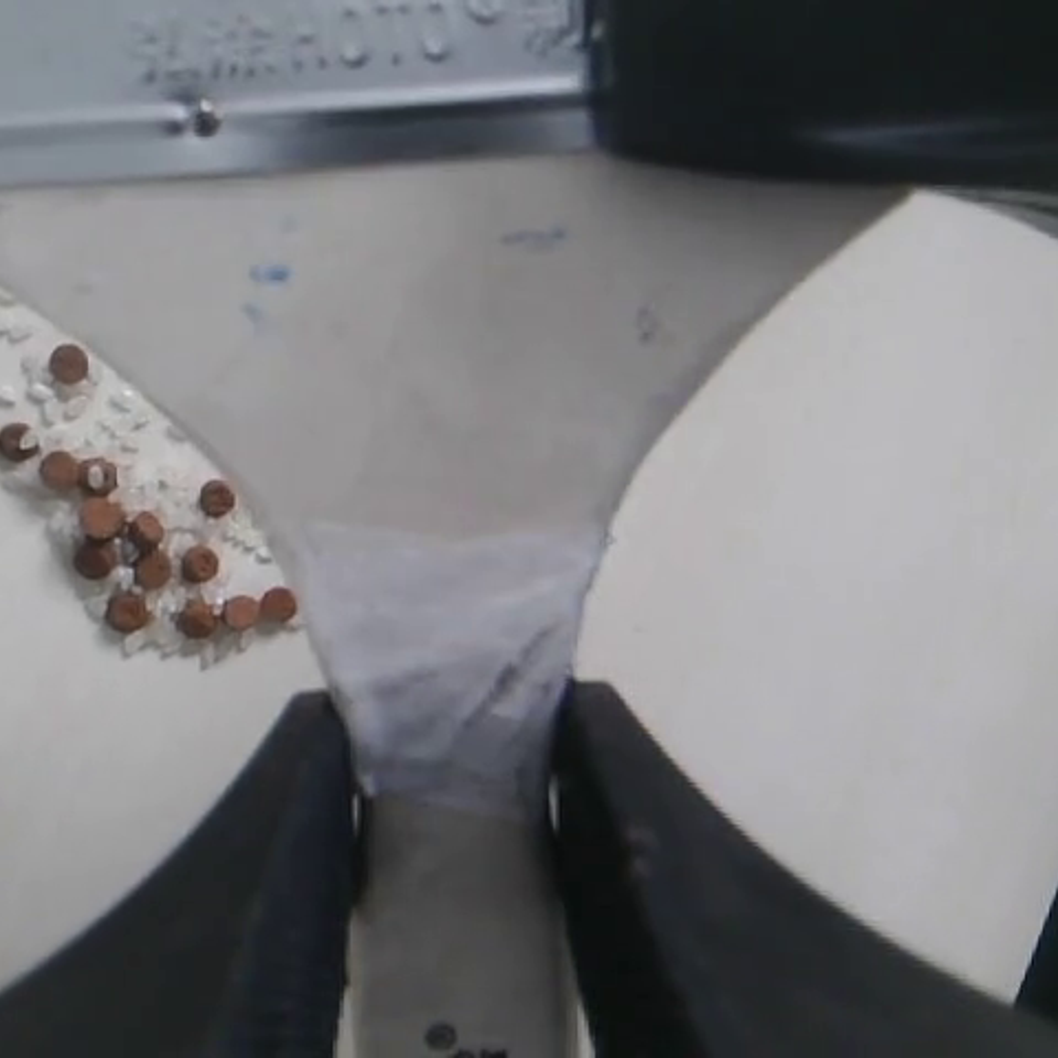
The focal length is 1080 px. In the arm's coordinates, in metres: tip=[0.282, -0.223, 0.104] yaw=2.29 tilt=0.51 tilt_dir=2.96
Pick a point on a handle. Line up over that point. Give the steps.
Handle: at (457, 931)
Going straight down, the gripper lands at: (452, 768)
Error right in the picture ≈ -0.007 m
Error up in the picture ≈ -0.010 m
Picture right, in the arm's axes = (cos(yaw), sin(yaw)) = (cos(2.29), sin(2.29)) = (-0.659, 0.752)
Picture up, in the arm's axes = (-sin(yaw), cos(yaw)) = (-0.752, -0.659)
Move = error right · picture right + error up · picture up = -0.007 · (-0.659, 0.752) + (-0.010) · (-0.752, -0.659) = (0.012, 0.001) m
Target = tip + move = (0.282, -0.223) + (0.012, 0.001) = (0.294, -0.222) m
Length of the move = √(0.012² + 0.001²) = 0.012 m
Lined up already (within 0.02 m)? 0.012 < 0.02, so yes
